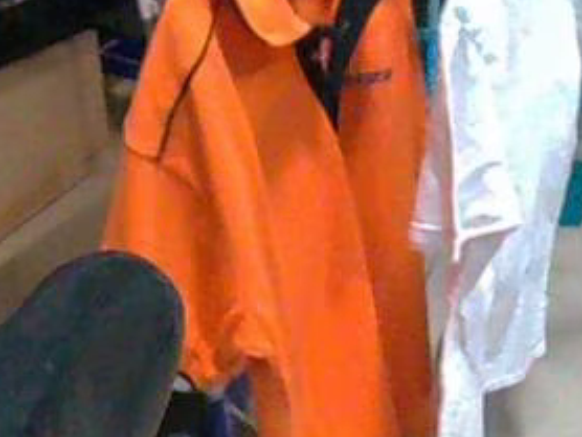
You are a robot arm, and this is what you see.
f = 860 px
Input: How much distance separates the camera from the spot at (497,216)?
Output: Estimated at 25.6 in.
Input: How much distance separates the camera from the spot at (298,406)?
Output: Estimated at 29.8 in.
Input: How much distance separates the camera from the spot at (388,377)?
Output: Estimated at 35.5 in.
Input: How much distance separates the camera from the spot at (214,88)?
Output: Estimated at 23.3 in.
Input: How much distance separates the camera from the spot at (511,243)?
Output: Estimated at 31.5 in.
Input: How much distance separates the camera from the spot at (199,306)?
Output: Estimated at 25.9 in.
